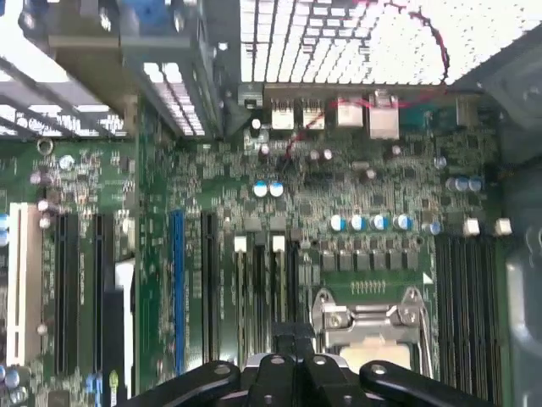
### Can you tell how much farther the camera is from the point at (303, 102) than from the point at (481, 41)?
roughly 56 millimeters

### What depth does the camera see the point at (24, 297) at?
roughly 177 millimeters

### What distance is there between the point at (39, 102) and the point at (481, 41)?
roughly 183 millimeters

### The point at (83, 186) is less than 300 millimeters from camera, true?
yep

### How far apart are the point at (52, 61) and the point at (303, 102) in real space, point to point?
roughly 122 millimeters

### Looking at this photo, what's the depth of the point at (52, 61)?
roughly 105 millimeters

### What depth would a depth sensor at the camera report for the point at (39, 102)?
roughly 140 millimeters

